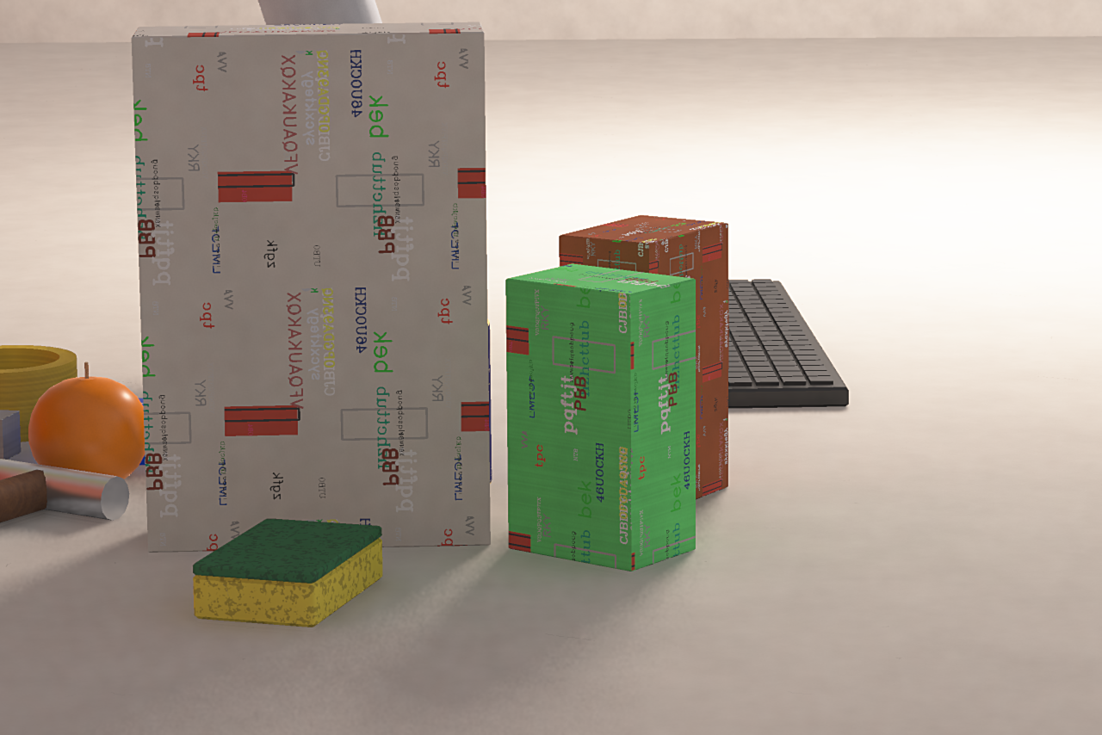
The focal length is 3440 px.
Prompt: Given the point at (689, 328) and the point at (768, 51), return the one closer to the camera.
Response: the point at (689, 328)

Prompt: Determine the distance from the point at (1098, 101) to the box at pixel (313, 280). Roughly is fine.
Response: 2.3 metres

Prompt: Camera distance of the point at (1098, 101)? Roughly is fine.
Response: 4.1 metres

